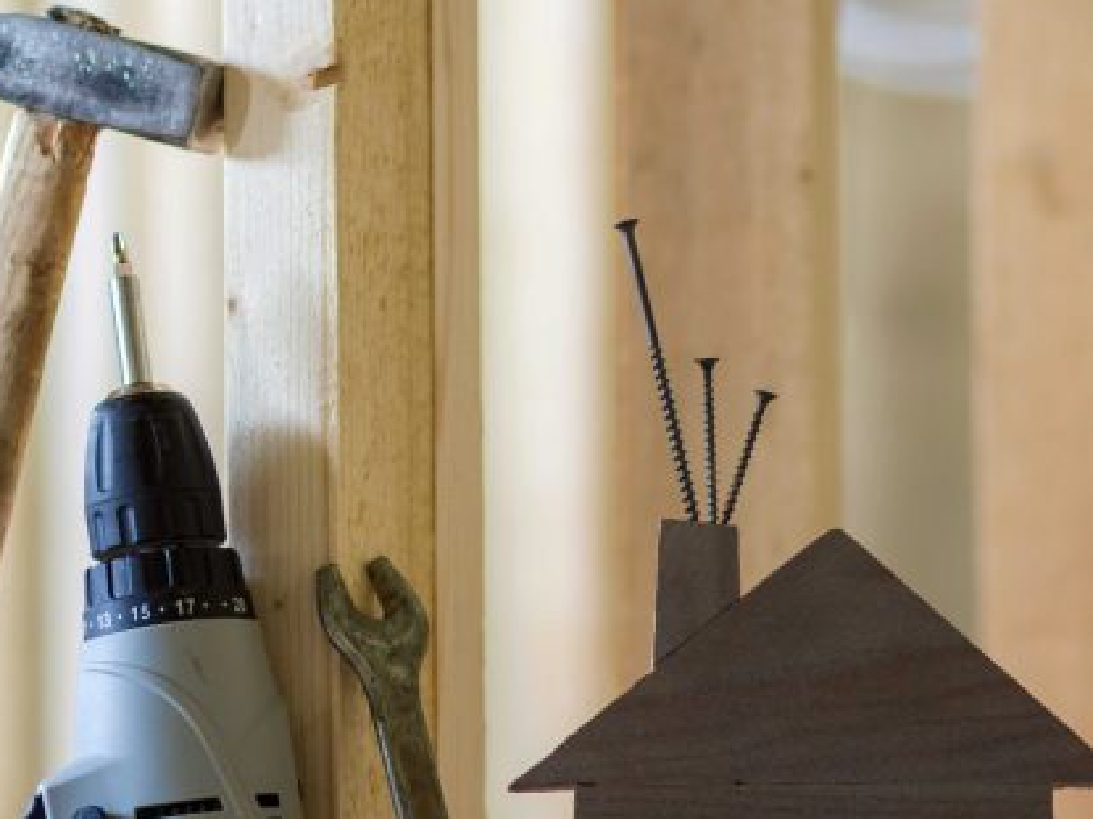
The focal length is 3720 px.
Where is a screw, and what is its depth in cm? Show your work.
Position in the image: (662, 377)
Edges: (625, 219), (693, 522)
Apparent size = √((693 - 625)² + (522 - 219)²) = 311 px
Actual size ≈ 8.5 cm
Distance from the camera = focal length · actual size / apparent size = 3720 · 8.5 / 311 = 101.7 cm
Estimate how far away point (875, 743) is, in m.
0.966
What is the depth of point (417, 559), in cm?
108.2
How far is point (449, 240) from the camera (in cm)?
109.8
